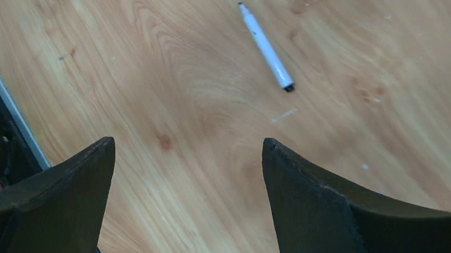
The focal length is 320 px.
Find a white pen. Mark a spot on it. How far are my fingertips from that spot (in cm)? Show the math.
Where the fingertips would meet: at (176, 144), depth: about 14.9 cm
White pen: at (286, 83), depth: about 24.6 cm
Forward = object depth - fingertip depth = 24.6 - 14.9 = 9.7 cm
Right of the fingertips: about 8.2 cm
Down from the fingertips: about -3.5 cm
Straight-line distance = sqrt(forward^2 + right^2 + down^2) = sqrt(9.7^2 + 8.2^2 + (-3.5)^2) = 13.2 cm
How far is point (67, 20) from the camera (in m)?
0.316
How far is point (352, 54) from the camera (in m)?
0.241
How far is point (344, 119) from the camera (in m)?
0.242
